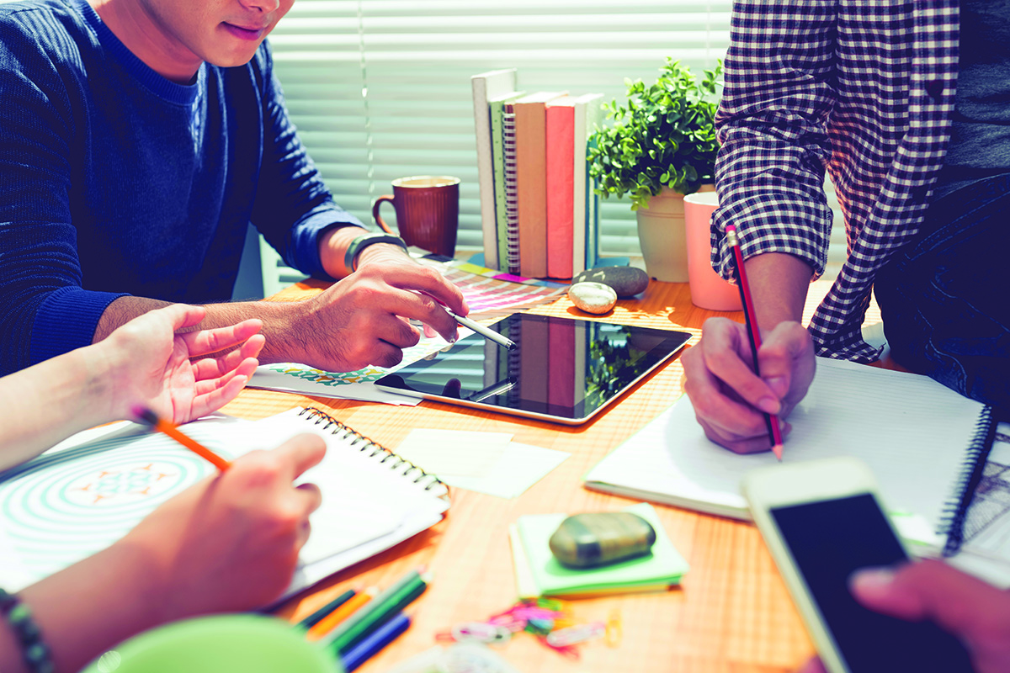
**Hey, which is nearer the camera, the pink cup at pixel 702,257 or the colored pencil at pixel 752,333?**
The colored pencil

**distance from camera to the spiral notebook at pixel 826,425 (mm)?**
Around 655mm

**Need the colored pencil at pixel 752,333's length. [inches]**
Around 6.0in

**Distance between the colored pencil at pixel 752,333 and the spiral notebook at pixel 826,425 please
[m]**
Around 0.078m

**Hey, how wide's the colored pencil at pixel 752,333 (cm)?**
Around 0.7cm

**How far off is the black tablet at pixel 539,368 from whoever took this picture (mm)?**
Around 808mm

